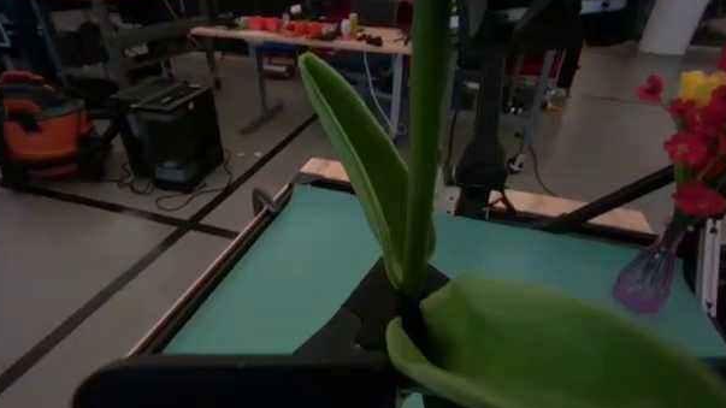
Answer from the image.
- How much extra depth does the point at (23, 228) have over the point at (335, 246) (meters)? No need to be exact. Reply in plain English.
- By about 1.6 m.
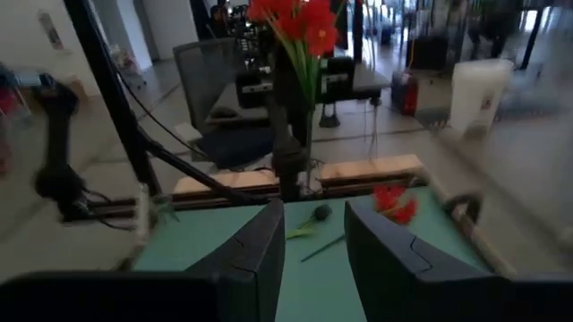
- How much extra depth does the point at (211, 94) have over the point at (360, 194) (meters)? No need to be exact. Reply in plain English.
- By about 1.0 m.
